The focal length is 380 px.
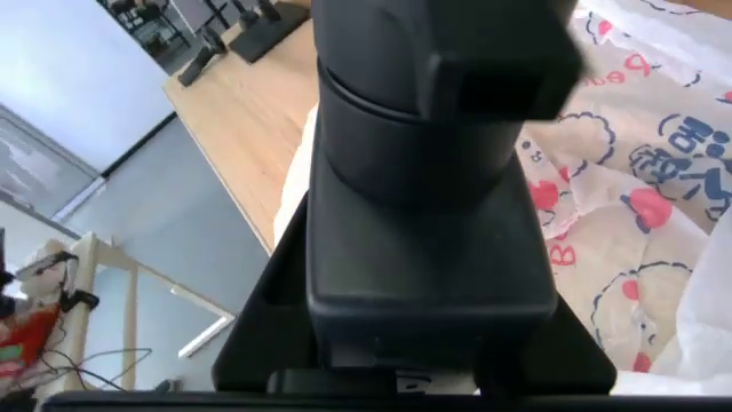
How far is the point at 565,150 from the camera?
0.325 m

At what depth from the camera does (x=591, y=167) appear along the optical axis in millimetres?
311

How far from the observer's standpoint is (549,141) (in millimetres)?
333

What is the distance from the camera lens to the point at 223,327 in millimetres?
1581
